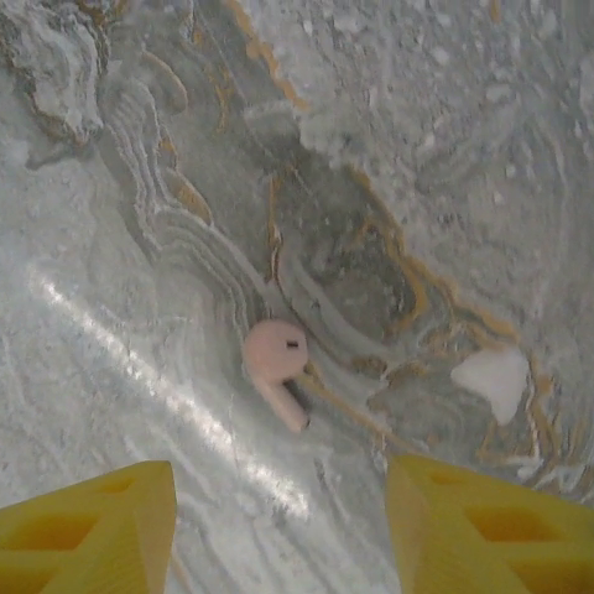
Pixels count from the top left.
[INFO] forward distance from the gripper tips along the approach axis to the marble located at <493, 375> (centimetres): 3.8
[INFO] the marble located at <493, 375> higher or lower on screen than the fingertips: higher
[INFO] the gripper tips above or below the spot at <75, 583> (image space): above
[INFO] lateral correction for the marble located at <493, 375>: right
